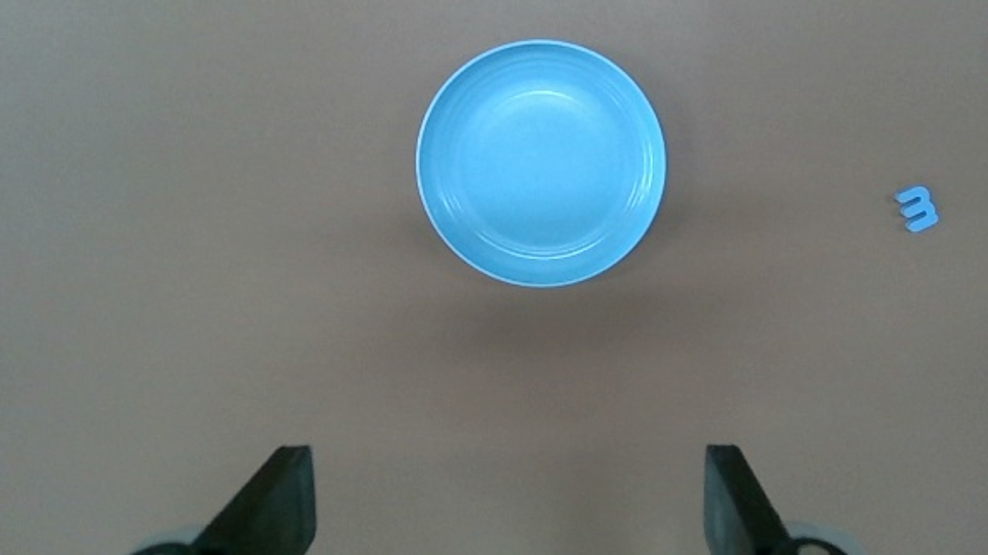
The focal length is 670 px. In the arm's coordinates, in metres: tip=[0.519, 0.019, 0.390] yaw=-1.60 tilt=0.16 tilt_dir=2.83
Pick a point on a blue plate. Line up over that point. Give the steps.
Blue plate: pixel (541, 149)
Spot straight below the gripper: (561, 169)
Gap right in the image: about -0.016 m
Gap up in the image: about 0.016 m
Image right, in the arm's axes = (cos(yaw), sin(yaw)) = (cos(-1.60), sin(-1.60)) = (-0.029, -1.000)
Image up, in the arm's axes = (-sin(yaw), cos(yaw)) = (1.000, -0.029)
Move = gap right * image right + gap up * image up = -0.016 * (-0.029, -1.000) + 0.016 * (1.000, -0.029) = (0.016, 0.016) m
New position = tip + move = (0.519, 0.019) + (0.016, 0.016) = (0.535, 0.035) m
Length of the move = sqrt(0.016^2 + 0.016^2) = 0.023 m
Already lined up (within 0.02 m)? 0.023 >= 0.02, so no
